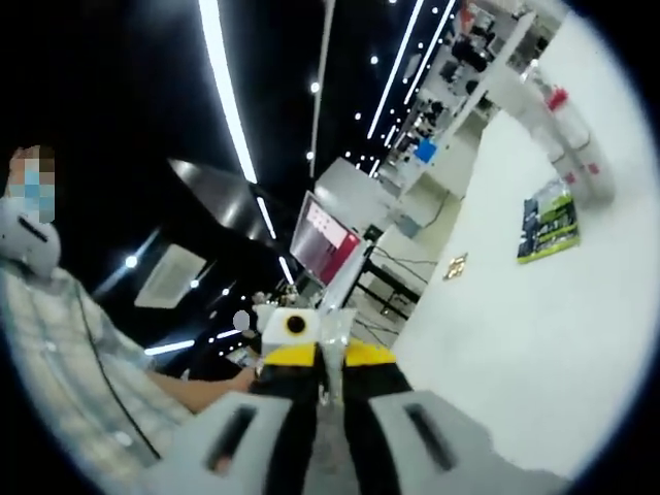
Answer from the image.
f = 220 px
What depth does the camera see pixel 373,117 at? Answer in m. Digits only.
4.717
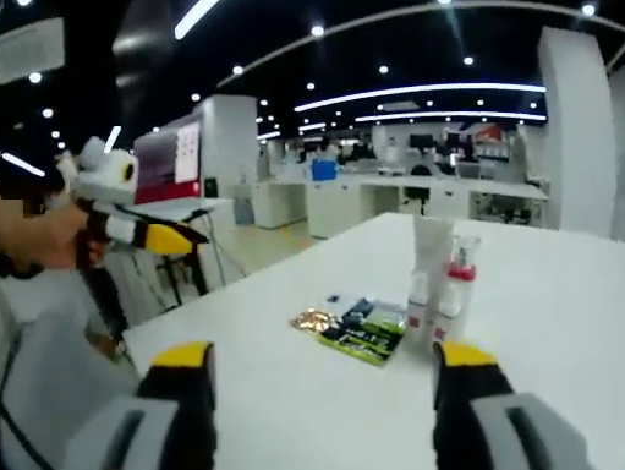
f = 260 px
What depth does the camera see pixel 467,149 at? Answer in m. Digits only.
3.853
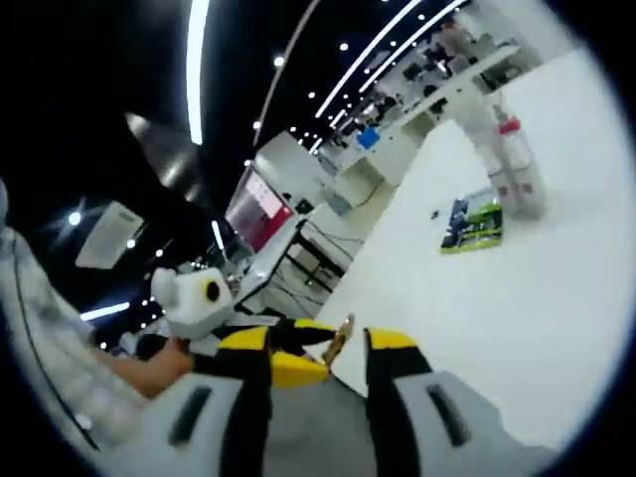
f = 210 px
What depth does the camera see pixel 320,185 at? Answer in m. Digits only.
4.496
